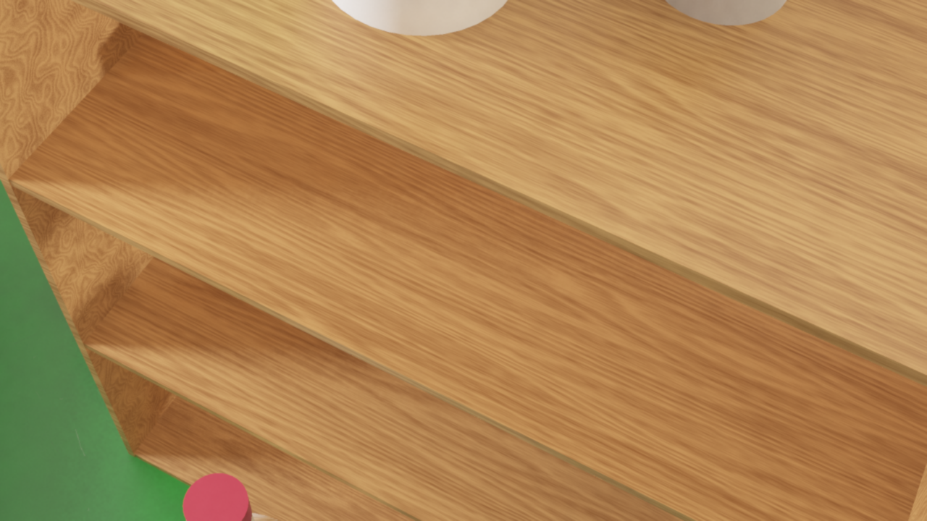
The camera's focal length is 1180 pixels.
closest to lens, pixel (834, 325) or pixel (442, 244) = pixel (834, 325)
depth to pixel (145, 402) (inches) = 33
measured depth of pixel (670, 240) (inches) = 15
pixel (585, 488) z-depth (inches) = 27
